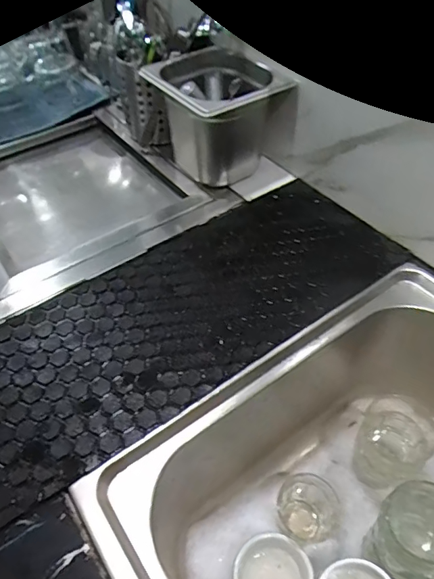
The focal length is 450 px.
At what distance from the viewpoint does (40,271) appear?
605mm

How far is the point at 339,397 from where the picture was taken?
65.2cm

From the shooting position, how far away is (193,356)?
19.83 inches

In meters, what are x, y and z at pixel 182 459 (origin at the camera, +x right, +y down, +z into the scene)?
(-0.042, 0.207, 0.550)

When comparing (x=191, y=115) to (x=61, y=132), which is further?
(x=61, y=132)

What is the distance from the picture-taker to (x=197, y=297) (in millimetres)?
574

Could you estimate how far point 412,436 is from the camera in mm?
568

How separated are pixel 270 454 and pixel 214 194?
41.5 centimetres

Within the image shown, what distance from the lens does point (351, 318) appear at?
55.6 cm

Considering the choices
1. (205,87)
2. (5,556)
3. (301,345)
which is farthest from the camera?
(205,87)

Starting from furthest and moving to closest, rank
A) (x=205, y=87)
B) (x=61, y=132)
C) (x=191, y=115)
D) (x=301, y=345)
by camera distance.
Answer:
(x=61, y=132) → (x=205, y=87) → (x=191, y=115) → (x=301, y=345)

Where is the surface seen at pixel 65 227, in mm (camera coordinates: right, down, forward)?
(-237, -97, 708)

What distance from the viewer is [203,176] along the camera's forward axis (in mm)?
732

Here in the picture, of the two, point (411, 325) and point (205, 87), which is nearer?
point (411, 325)

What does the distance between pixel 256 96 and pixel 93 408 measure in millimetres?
466

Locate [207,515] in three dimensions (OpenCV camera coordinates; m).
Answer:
(-0.013, 0.291, 0.582)

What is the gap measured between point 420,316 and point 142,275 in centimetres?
35.7

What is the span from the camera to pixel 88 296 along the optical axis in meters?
0.570

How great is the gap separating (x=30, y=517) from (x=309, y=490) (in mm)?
351

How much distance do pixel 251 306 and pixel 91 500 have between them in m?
0.274

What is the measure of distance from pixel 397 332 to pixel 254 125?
1.224 feet

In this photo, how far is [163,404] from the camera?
463mm

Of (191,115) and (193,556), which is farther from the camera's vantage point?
(191,115)
